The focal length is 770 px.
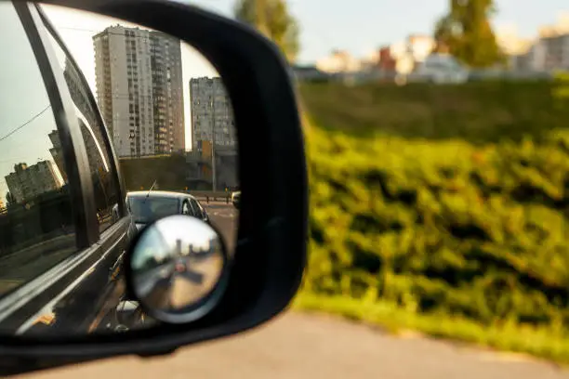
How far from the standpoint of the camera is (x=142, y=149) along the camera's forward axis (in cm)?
147

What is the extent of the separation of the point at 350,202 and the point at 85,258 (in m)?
5.93

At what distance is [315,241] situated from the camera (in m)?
7.53

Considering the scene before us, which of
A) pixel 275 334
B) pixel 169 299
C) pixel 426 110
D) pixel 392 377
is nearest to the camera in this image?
pixel 169 299

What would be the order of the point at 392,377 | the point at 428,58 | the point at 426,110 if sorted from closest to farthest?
the point at 392,377
the point at 426,110
the point at 428,58

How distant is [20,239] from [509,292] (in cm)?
551

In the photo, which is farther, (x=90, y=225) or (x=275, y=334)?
(x=275, y=334)

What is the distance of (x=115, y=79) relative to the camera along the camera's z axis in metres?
1.45

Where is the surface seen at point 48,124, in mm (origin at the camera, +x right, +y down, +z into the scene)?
(-463, -127, 1514)

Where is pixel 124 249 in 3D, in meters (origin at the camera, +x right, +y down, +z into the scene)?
(-0.30, 0.11, 1.45)

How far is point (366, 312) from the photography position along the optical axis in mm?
6664

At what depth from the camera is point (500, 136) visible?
8914mm

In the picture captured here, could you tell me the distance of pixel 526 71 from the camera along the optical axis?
480 inches

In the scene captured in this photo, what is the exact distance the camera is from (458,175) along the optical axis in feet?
22.7

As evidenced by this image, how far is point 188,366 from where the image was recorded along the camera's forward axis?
5309 mm

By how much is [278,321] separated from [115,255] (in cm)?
516

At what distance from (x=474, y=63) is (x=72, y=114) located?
19.4m

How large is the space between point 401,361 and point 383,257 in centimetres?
164

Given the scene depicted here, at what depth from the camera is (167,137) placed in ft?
4.94

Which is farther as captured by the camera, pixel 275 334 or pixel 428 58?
pixel 428 58

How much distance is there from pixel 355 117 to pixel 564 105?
10.1 ft

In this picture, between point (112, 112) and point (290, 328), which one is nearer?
point (112, 112)

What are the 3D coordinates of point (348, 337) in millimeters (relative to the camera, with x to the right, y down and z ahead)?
(509, 1185, 6152)
